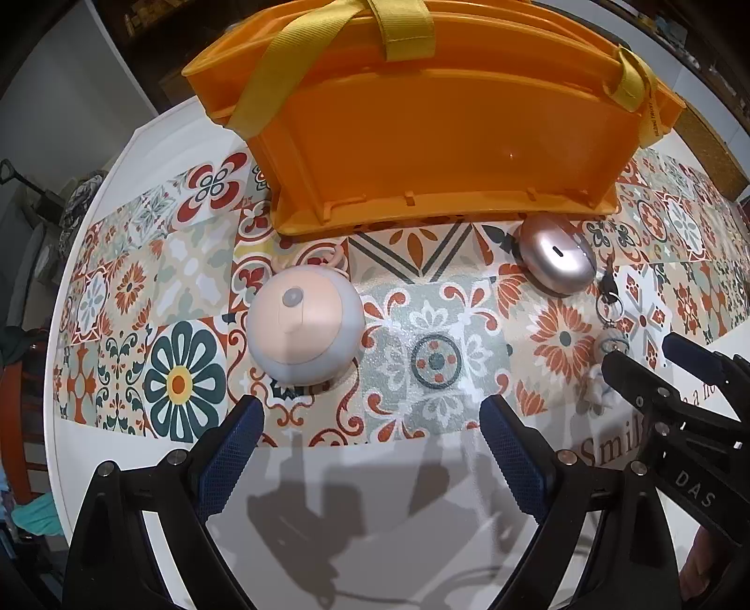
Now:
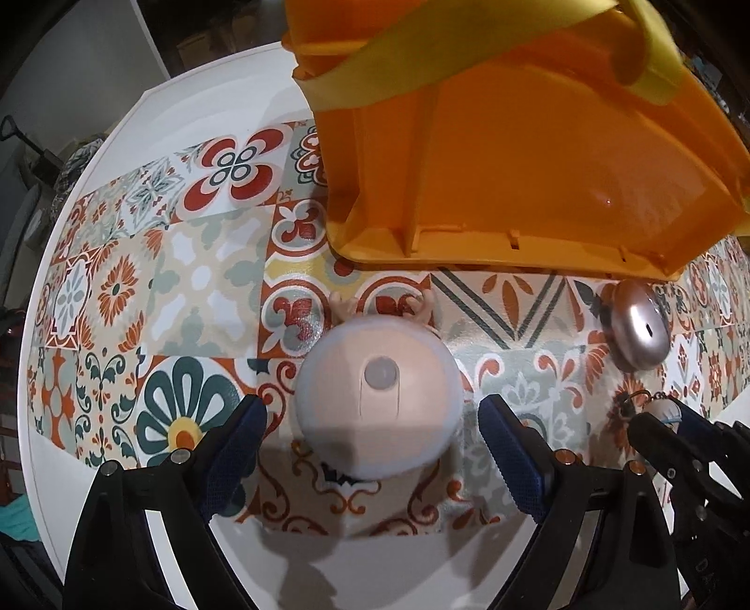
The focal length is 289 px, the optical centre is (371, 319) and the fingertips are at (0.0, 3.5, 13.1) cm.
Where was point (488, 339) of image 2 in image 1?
[395, 278]
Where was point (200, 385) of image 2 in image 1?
[190, 339]
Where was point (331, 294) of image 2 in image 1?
[277, 262]
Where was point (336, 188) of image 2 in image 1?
[275, 188]
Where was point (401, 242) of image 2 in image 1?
[317, 216]
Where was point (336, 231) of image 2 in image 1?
[274, 217]
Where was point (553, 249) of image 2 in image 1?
[450, 200]
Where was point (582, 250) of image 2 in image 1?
[482, 196]
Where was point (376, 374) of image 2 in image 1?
[289, 297]
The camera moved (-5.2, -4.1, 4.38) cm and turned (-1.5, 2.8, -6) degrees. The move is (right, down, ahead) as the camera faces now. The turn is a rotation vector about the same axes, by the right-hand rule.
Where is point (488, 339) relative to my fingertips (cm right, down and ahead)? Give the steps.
Match in image 1: (395, 278)
Lens distortion: small
Without the rotation = (395, 278) rotated by (1.5, -2.8, 6) degrees = (385, 272)
Parallax in x = 385 - 488 = -103 px
Pixels from centre = 385 - 371 = 14 px
Depth = (focal length × move right - pixels from centre × move ahead) / parallax = (289 × (-5.2) - 14 × 4.38) / (-103) = (-1502.8 - 61.32) / (-103) = -1564.12 / (-103) = 15.2 cm
Right of the camera ≈ 6.5 cm
Down from the camera ≈ 1.1 cm
From the fingertips = (right, down, depth) - fingertips = (6.5, 1.1, 15.2) - (0.0, 3.5, 13.1) = (6.5, -2.4, 2.1) cm
Would the fingertips close on that exact spot? no
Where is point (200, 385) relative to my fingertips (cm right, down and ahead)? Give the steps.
Match in image 1: (190, 339)
Lens distortion: too large to triangulate
Depth ≈ 13.8 cm
Right of the camera ≈ -9.6 cm
Down from the camera ≈ 3.7 cm
From the fingertips = (right, down, depth) - fingertips = (-9.6, 3.7, 13.8) - (0.0, 3.5, 13.1) = (-9.6, 0.2, 0.7) cm
Would the fingertips close on that exact spot? no
